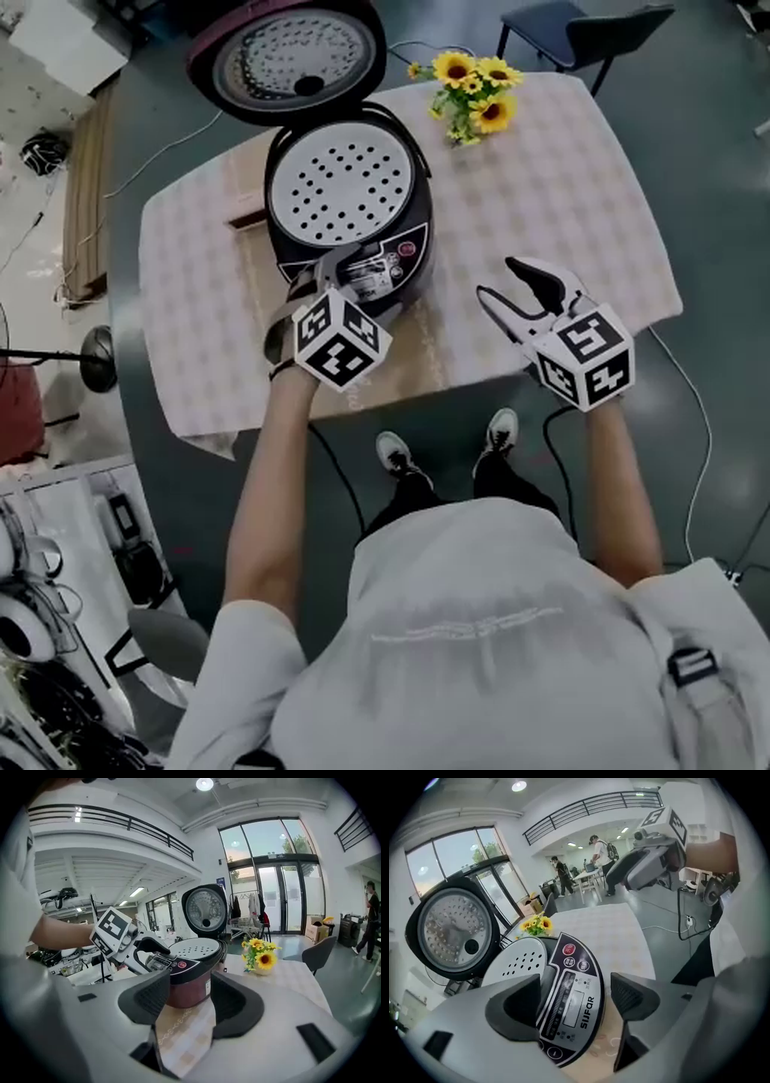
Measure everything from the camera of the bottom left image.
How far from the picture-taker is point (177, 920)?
3941 mm

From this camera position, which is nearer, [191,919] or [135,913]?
[191,919]

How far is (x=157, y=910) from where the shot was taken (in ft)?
18.317

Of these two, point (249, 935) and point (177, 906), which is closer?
point (249, 935)

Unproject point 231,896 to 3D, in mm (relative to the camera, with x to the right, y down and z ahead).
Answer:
(1420, -1121, 2921)

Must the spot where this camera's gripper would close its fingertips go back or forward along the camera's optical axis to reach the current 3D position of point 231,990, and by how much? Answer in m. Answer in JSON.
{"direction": "back", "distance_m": 0.052}

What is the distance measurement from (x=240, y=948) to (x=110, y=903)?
24.581 ft

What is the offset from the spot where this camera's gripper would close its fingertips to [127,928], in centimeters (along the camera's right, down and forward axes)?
(-13.7, -5.1, 7.5)

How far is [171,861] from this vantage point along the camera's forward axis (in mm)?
2090

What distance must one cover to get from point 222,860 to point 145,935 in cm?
376.0

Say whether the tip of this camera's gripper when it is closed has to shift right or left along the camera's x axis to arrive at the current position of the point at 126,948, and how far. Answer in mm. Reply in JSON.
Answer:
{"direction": "left", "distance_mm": 143}

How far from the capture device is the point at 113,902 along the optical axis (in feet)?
15.213

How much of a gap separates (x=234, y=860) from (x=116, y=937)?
3.982m

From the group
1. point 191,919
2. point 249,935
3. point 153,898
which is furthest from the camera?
point 153,898

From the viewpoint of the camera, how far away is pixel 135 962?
0.591 ft

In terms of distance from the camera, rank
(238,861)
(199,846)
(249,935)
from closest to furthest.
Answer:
(249,935), (238,861), (199,846)

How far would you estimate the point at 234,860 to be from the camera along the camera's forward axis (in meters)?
2.663

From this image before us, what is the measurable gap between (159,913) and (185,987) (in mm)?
5736

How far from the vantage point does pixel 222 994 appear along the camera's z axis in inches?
2.43

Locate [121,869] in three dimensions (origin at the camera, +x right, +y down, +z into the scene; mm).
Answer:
(-2003, -1686, 1930)

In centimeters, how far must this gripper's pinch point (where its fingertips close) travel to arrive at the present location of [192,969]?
12.4

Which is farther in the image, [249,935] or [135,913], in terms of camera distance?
[135,913]

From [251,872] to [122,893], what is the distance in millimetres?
5440

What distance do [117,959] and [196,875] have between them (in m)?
3.595

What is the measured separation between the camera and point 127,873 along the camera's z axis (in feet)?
7.434

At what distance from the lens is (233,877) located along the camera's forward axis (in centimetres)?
286.8

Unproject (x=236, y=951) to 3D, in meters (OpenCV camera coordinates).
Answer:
(1.189, 0.597, 2.162)
